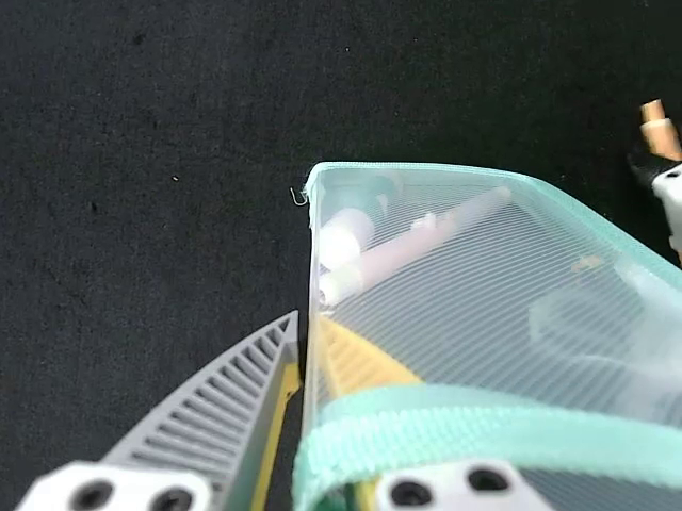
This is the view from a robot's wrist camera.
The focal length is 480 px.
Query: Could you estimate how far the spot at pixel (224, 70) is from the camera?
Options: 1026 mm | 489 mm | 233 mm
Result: 233 mm
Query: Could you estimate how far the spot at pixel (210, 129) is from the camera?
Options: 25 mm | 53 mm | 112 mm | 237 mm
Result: 237 mm
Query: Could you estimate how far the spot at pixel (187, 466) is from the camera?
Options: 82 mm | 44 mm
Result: 82 mm
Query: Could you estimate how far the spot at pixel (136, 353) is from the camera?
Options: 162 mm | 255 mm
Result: 255 mm
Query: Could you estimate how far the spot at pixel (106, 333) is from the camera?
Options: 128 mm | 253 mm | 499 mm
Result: 253 mm
